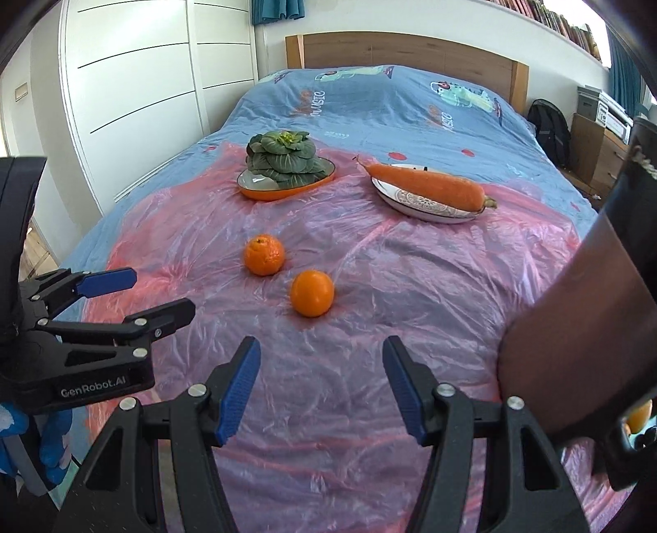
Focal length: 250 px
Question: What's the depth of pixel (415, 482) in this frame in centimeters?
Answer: 11.6

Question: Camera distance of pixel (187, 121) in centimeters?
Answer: 95.1

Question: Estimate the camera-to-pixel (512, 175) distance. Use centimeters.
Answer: 46.8

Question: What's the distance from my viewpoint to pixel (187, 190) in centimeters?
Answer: 41.5

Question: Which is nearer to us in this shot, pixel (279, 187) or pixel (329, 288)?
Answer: pixel (329, 288)

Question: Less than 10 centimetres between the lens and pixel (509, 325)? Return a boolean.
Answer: false

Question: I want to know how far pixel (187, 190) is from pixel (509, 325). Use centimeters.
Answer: 53.6

